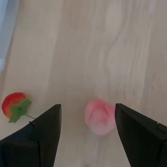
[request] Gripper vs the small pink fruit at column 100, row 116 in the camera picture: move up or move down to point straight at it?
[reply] down
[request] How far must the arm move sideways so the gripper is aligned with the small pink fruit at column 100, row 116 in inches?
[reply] right by 0.5
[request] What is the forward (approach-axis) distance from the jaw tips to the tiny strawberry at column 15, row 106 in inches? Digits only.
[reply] 1.1
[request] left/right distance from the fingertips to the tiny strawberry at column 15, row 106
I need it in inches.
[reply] left by 2.5
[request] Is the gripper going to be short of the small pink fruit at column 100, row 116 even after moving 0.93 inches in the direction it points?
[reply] no
